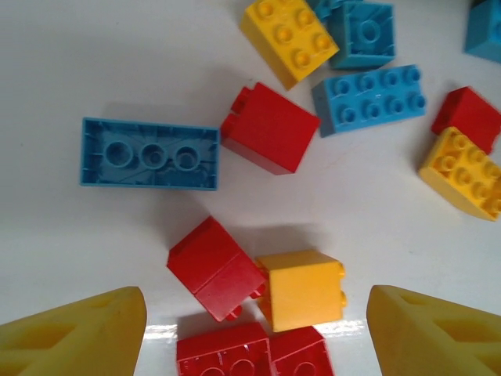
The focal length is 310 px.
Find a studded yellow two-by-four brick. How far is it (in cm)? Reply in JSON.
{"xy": [284, 29], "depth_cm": 16.4}
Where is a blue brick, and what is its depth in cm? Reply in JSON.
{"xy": [124, 153], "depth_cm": 15.3}
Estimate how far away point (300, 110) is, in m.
0.155
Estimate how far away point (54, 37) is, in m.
0.158
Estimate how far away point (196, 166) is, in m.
0.152
